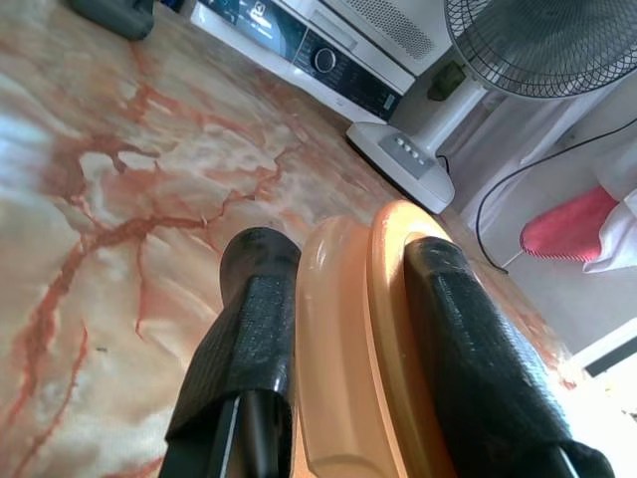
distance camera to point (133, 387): 0.177 m.
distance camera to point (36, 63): 0.299 m.
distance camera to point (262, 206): 0.360 m.
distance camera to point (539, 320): 0.673 m.
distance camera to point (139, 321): 0.202 m.
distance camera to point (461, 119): 0.748 m.
